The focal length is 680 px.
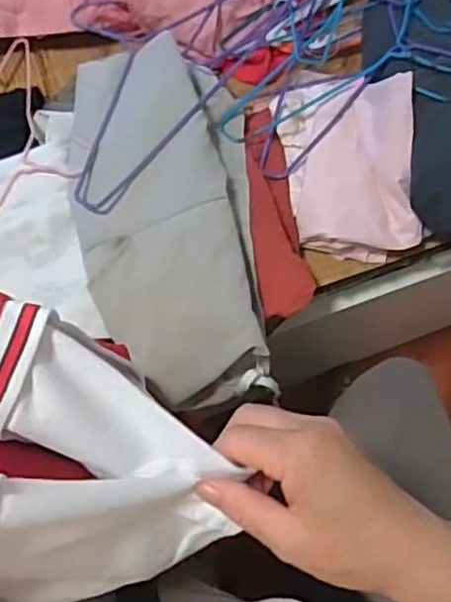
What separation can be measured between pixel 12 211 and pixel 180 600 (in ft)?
1.298

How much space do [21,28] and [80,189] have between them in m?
0.287

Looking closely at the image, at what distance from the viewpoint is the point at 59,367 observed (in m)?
0.337

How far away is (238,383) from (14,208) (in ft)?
0.930

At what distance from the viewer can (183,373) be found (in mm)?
627

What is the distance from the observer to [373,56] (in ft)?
2.519

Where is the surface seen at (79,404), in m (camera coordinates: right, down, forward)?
(-0.072, 0.051, 0.343)

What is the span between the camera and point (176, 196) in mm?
632

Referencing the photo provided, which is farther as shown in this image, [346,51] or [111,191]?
[346,51]

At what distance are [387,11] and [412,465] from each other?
0.510m

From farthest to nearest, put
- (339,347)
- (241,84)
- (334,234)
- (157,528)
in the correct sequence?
(339,347), (241,84), (334,234), (157,528)

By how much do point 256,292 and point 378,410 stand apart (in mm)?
160

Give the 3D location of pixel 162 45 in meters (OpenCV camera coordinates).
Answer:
(-0.065, -0.265, 0.699)

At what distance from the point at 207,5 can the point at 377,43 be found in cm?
20.0

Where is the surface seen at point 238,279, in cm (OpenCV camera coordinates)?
(1.3, -2.0, 62.3)

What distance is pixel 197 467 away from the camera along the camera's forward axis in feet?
1.199

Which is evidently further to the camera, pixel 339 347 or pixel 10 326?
pixel 339 347

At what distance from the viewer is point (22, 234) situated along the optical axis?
0.681m

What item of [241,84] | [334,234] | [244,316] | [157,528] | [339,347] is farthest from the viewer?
[339,347]

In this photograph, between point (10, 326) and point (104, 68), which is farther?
point (104, 68)

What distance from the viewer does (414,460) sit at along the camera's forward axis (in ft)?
1.939

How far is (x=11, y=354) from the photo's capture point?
320 mm

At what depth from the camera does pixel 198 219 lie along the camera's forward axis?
629 mm
